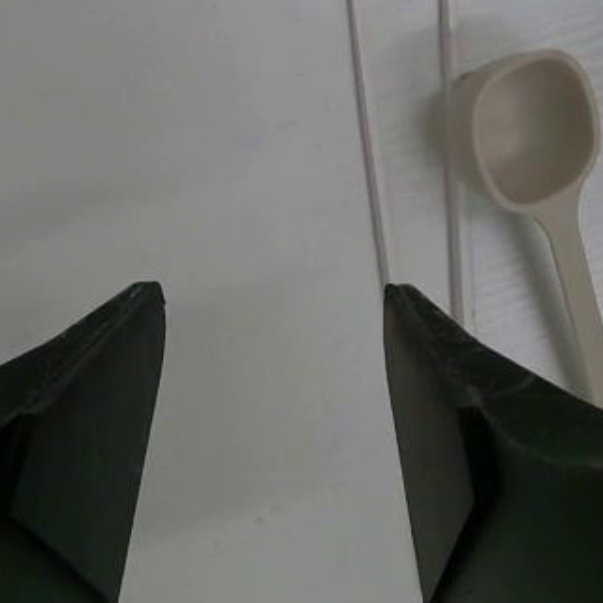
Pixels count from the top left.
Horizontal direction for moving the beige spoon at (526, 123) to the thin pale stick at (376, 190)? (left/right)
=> Left.
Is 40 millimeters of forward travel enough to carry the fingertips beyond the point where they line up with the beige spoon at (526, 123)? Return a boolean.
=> False
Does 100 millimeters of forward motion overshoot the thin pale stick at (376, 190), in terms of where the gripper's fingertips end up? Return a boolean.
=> True
